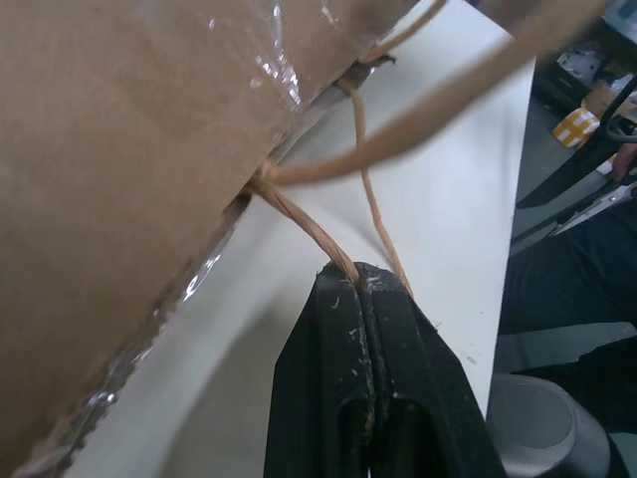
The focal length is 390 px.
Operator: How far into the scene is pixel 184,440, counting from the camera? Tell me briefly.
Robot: Maybe 3.6 in.
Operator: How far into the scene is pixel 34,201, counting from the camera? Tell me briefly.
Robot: Around 3.3 in.
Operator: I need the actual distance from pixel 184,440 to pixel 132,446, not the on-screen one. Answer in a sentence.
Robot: They're about 0.4 in apart.
